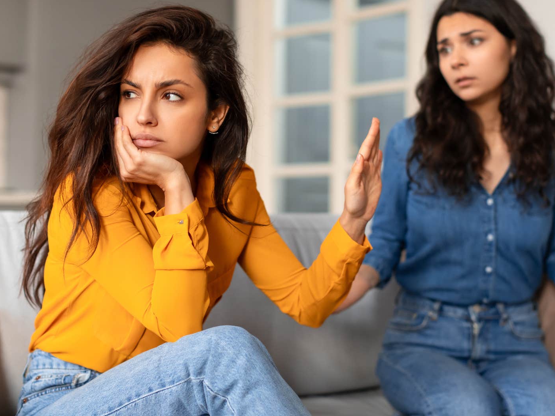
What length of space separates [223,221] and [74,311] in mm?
329

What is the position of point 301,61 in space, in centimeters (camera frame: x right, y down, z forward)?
(14, -86, 393)

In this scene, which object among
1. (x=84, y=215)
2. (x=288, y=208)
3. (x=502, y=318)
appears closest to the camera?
(x=84, y=215)

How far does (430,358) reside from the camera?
59.7 inches

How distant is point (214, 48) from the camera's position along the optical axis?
126 centimetres

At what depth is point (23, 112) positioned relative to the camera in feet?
13.7

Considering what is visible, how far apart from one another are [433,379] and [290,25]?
9.67ft

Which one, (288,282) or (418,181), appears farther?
(418,181)

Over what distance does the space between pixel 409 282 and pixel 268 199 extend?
239cm

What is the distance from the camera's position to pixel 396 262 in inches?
67.0

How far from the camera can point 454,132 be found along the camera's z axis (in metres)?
1.67

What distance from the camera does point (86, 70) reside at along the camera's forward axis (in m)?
1.18

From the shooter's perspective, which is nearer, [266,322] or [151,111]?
[151,111]

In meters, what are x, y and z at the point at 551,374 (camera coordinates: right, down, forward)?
(0.62, 0.38, 1.50)

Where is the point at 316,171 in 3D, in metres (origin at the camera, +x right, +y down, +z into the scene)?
(0.22, -0.21, 3.84)

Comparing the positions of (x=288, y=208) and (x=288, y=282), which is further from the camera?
(x=288, y=208)

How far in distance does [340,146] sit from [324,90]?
1.32 feet

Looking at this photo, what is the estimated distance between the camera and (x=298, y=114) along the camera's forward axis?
3.94 meters

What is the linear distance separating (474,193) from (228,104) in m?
0.69

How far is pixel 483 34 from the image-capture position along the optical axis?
5.32ft

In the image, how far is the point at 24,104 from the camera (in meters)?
4.17

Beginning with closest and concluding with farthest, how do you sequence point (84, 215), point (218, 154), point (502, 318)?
1. point (84, 215)
2. point (218, 154)
3. point (502, 318)

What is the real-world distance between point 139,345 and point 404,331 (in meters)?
0.70
